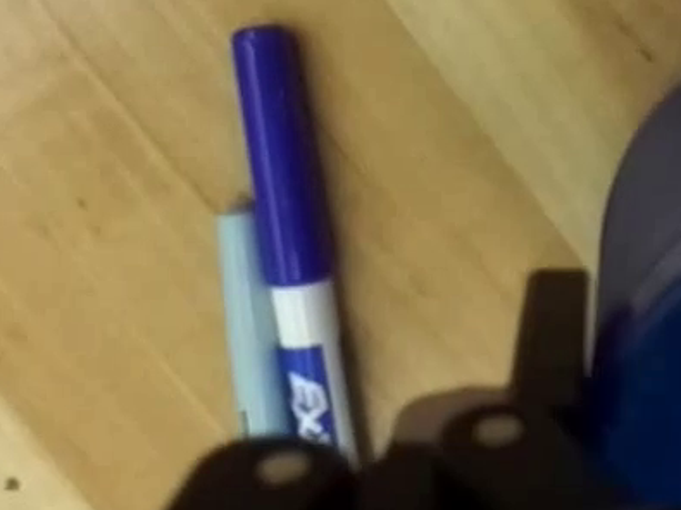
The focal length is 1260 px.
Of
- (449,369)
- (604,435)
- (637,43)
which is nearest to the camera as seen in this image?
(604,435)

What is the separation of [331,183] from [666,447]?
123 millimetres

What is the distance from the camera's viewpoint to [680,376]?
4.91 inches

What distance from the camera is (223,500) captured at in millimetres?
112

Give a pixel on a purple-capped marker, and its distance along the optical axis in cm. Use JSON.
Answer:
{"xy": [285, 164], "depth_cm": 23.1}

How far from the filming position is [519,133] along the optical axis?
0.230 m

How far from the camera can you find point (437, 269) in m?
0.238

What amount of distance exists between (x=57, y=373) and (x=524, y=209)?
9.5 centimetres

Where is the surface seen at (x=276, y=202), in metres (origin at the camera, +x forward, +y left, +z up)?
(0.232, 0.010, 0.009)

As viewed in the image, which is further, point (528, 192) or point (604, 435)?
point (528, 192)

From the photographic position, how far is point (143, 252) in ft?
0.825

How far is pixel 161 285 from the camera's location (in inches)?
9.91

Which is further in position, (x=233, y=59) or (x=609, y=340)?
(x=233, y=59)

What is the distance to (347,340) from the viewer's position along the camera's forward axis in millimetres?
245

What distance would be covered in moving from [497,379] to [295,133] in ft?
0.193

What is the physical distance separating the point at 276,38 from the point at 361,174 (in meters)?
0.029

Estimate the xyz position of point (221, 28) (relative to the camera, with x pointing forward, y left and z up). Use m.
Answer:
(0.239, 0.021, 0.041)

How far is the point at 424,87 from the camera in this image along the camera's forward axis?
23.2 cm
